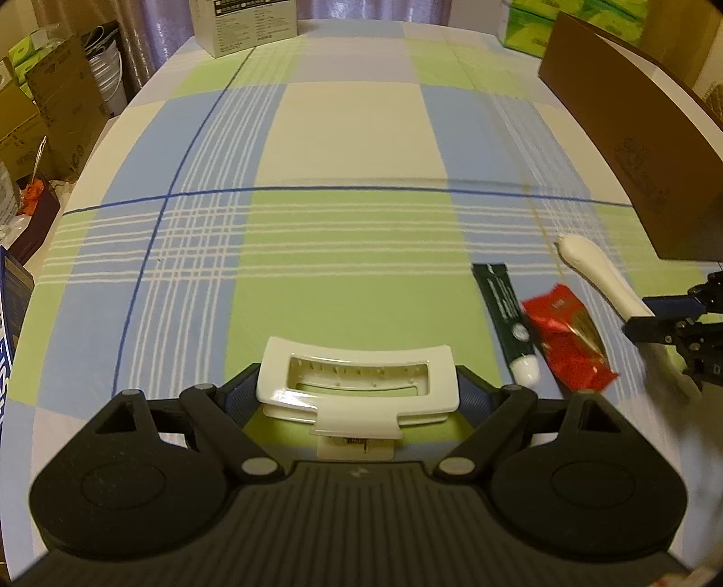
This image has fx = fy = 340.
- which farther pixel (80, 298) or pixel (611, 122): pixel (611, 122)
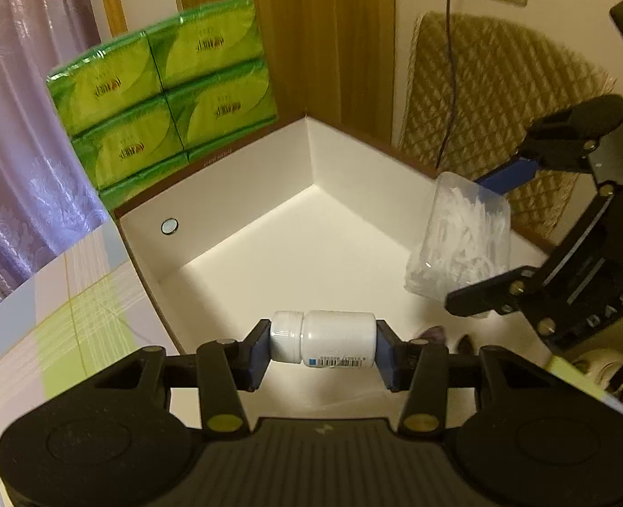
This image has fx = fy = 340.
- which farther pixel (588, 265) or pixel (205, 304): pixel (205, 304)
